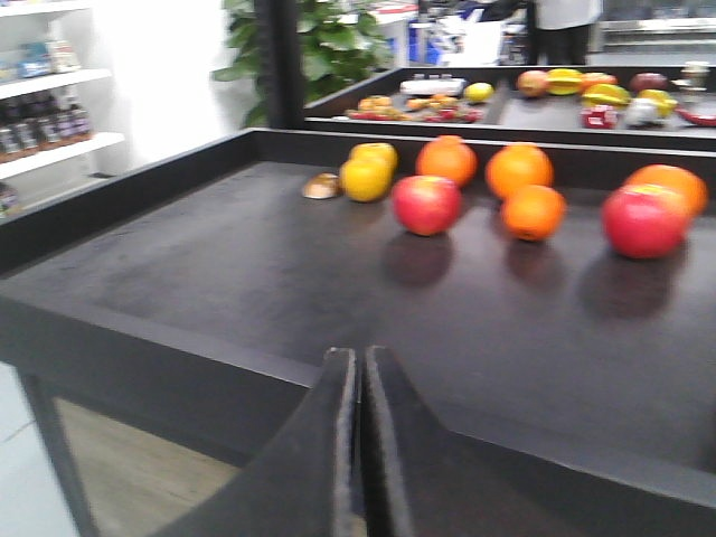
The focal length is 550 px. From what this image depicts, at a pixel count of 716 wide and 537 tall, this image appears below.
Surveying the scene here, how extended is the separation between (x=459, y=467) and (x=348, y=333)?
52.7cm

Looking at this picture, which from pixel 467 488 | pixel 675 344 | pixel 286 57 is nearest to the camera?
pixel 467 488

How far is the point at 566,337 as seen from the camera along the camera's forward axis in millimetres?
568

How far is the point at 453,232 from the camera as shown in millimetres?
826

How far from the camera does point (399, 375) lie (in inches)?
3.99

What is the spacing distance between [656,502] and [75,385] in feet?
1.804

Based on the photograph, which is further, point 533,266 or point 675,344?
point 533,266

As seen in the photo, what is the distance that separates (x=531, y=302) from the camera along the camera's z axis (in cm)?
63.2

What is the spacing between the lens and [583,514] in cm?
34.7

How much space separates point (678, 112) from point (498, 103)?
0.415 metres

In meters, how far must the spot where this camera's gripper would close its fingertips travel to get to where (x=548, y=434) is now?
0.286

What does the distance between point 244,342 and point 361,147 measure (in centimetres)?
54.5

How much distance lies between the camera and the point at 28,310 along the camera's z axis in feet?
1.877

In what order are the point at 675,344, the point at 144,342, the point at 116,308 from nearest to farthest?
the point at 144,342 → the point at 675,344 → the point at 116,308

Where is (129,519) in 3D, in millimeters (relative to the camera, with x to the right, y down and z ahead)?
(-335, 400, 838)

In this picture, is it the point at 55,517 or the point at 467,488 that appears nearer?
the point at 467,488

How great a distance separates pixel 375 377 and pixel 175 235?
2.725ft

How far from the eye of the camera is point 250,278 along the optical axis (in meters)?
0.730

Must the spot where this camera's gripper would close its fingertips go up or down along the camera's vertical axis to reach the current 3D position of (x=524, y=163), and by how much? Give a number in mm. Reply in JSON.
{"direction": "up", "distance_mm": 168}

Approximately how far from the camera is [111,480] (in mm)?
810

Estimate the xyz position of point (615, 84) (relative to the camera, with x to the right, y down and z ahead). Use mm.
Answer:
(741, -477, 1578)

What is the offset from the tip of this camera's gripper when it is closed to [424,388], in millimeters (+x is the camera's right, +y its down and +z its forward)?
(65, 96, 390)

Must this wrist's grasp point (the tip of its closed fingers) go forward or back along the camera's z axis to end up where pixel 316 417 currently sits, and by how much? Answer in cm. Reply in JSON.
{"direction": "back", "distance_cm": 3.3}

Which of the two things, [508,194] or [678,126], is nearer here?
[508,194]

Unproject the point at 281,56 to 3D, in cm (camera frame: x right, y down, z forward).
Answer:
(-15.4, -41.6, 117.9)

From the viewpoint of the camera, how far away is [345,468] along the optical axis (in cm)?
7.6

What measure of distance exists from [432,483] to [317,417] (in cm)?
2.4
